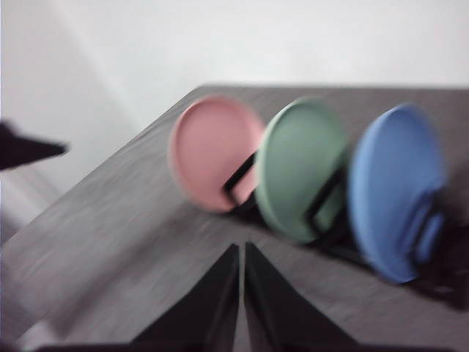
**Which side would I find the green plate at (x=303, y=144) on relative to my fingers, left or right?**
right

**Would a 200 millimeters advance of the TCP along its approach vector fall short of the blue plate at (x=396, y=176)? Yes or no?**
yes

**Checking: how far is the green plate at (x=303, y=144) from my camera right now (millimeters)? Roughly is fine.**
470 millimeters

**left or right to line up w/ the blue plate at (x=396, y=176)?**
right

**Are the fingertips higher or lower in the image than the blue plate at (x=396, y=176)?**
lower

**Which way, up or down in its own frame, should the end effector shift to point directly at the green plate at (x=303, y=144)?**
down

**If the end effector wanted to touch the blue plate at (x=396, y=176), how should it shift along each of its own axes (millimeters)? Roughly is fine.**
188 millimeters to the right, 74 millimeters down, 268 millimeters forward

